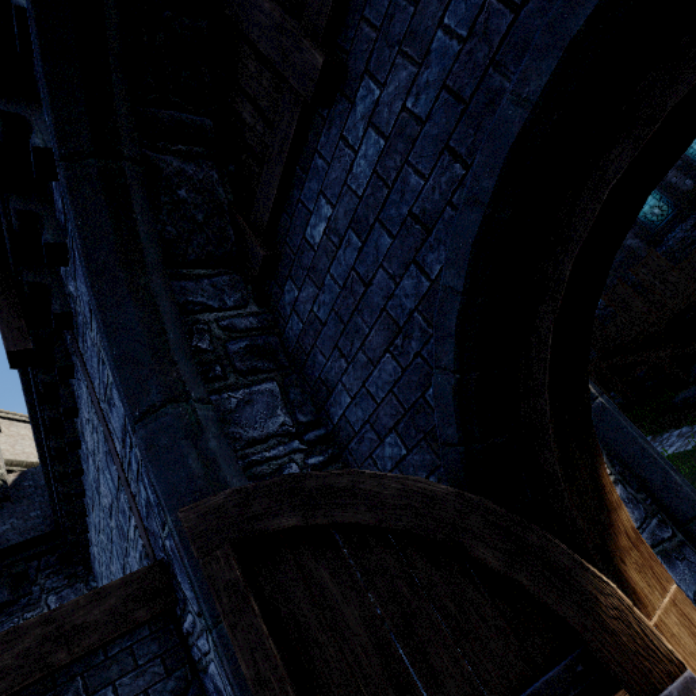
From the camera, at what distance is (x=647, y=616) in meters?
1.74

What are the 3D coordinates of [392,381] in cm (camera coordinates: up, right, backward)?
(-20, 26, -253)

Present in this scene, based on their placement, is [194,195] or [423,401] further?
[194,195]

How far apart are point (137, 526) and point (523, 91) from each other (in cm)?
496

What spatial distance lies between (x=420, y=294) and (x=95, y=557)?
11178mm

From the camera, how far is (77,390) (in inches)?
239

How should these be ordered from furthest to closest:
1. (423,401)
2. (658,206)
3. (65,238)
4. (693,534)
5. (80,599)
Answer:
(658,206), (65,238), (693,534), (80,599), (423,401)

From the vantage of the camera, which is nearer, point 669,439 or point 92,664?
point 92,664

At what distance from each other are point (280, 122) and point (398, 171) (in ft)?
3.28

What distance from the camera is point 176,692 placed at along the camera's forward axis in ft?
11.9

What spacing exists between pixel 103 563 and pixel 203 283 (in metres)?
8.20

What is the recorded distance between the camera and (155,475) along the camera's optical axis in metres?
2.41

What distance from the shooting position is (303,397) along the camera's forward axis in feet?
10.7

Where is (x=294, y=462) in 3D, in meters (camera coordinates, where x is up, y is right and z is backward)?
(-0.78, -0.36, -2.89)

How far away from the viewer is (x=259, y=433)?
292 centimetres

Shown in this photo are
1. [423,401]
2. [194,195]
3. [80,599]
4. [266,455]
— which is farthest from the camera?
[80,599]

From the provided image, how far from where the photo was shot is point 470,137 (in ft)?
6.21

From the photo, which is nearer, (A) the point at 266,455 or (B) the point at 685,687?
(B) the point at 685,687

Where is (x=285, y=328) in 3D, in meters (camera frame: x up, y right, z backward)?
(0.15, -0.49, -3.37)

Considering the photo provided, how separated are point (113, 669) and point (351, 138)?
4541 millimetres

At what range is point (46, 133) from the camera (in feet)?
13.0

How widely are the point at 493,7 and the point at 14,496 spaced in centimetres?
1518

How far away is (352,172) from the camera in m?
2.49
